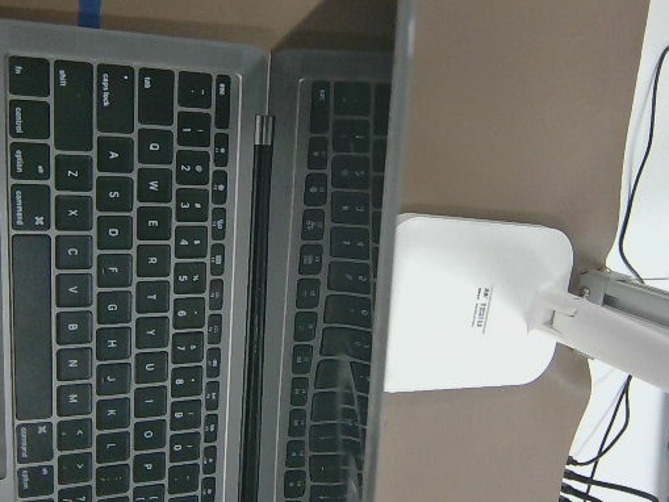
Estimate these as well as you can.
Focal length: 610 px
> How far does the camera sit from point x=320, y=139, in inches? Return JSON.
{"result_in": 8.6}
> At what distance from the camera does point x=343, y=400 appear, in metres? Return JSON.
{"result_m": 0.181}
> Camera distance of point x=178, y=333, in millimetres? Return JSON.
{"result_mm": 313}
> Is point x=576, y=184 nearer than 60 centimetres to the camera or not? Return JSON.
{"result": true}
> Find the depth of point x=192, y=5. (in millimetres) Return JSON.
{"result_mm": 312}
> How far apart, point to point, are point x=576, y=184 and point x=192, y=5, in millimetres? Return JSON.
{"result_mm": 308}
